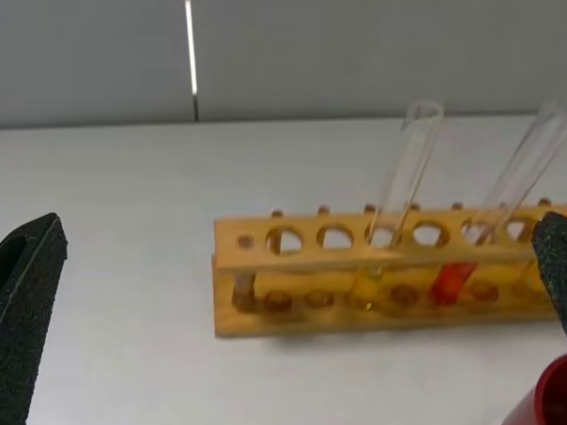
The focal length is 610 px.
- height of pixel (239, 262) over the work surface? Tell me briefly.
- Its height is 88 mm.
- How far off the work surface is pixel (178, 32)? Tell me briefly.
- Its height is 91 mm.
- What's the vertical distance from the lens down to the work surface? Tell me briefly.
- The camera is at 374 mm.
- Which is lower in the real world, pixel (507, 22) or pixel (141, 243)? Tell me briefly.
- Pixel (141, 243) is lower.
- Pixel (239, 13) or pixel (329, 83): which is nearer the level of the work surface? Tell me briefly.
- Pixel (329, 83) is lower.
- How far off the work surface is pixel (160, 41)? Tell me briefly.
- Its height is 83 mm.
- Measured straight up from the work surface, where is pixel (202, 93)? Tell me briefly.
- It's 31 mm up.
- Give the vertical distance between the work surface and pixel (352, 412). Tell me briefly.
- It's 0 mm up.
